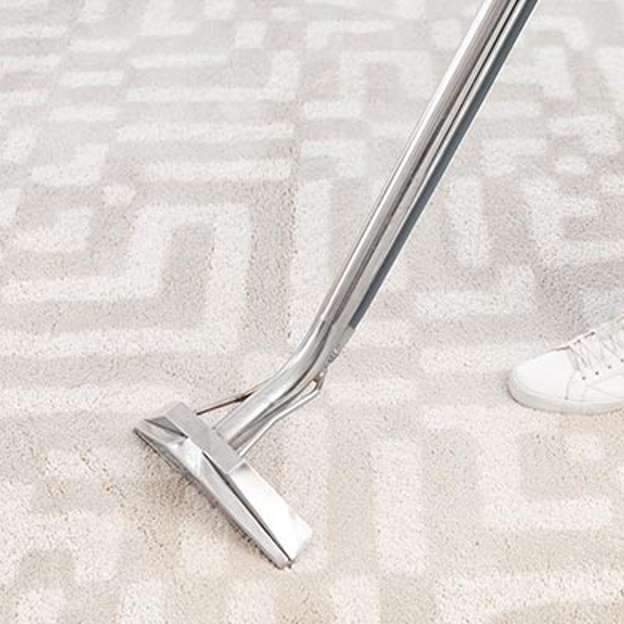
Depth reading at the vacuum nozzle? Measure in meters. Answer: 2.05 m.
